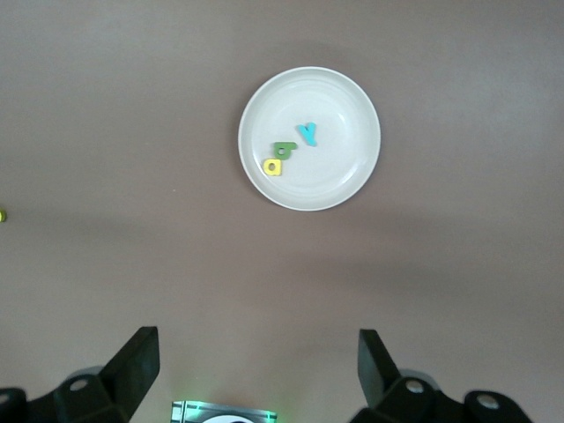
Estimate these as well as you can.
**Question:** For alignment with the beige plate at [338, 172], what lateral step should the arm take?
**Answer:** 0.095 m right

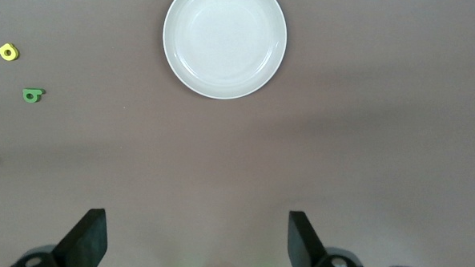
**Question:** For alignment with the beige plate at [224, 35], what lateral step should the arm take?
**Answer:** 0.021 m right

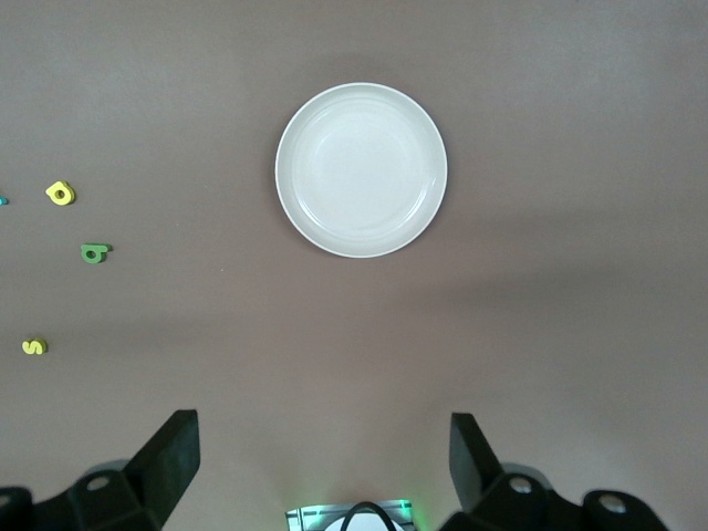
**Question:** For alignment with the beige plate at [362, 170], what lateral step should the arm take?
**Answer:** 0.021 m right

